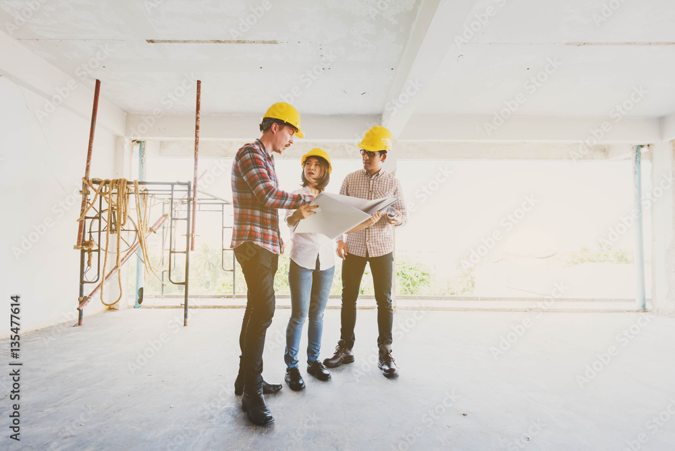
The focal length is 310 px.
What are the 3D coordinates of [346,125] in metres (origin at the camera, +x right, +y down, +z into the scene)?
(0.14, -1.51, 4.73)

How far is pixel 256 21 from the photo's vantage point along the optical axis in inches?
107

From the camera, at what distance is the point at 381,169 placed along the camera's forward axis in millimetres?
2350

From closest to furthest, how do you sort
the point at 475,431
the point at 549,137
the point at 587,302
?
the point at 475,431 → the point at 549,137 → the point at 587,302

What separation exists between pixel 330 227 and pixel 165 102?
3877 millimetres

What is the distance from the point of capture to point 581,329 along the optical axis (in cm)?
352

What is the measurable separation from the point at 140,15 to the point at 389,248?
2822mm

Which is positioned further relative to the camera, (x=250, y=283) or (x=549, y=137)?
(x=549, y=137)

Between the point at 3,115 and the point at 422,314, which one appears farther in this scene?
the point at 422,314

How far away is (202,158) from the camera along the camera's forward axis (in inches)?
223

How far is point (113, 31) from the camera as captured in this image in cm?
282

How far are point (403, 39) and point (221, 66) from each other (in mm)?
1946

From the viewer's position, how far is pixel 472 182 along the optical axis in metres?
9.12

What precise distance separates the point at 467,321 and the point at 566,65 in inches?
121

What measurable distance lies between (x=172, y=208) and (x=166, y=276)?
625 centimetres

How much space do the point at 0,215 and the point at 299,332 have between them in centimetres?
308

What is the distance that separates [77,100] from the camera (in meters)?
3.68

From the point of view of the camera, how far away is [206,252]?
27.8 feet

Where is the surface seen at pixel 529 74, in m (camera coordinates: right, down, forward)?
(2.18, -1.71, 3.54)

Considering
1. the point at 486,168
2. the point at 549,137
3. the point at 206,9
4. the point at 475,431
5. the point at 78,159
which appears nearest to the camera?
the point at 475,431

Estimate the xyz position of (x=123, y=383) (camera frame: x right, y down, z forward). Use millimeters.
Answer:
(-1356, 997, 1976)

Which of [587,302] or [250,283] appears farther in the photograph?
[587,302]

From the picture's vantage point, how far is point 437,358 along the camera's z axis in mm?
2514
